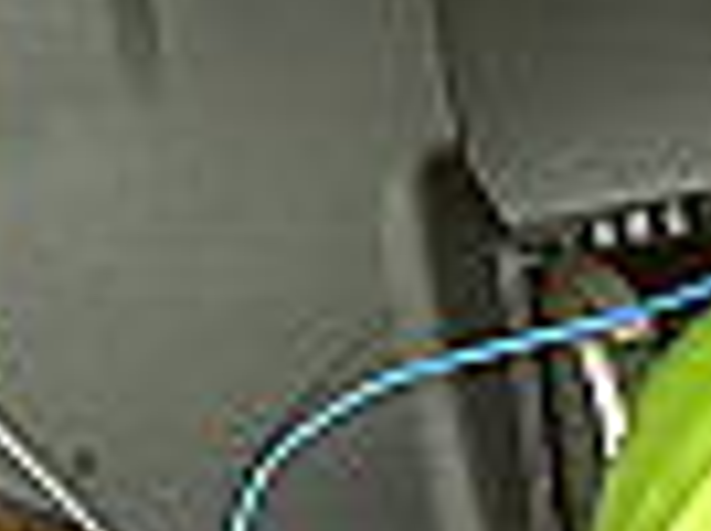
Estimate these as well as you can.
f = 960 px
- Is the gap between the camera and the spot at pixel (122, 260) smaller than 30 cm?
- No
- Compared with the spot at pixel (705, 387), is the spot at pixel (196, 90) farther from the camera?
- Yes
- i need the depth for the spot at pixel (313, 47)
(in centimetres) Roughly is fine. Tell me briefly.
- Estimated at 41 cm.
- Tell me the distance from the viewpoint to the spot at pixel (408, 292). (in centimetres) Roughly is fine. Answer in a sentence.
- It's roughly 40 cm from the lens.
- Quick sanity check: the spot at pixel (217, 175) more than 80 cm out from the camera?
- No
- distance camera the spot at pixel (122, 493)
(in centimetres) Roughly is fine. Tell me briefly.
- 40 cm, roughly.
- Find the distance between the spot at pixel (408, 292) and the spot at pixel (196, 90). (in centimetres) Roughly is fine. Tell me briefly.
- approx 12 cm
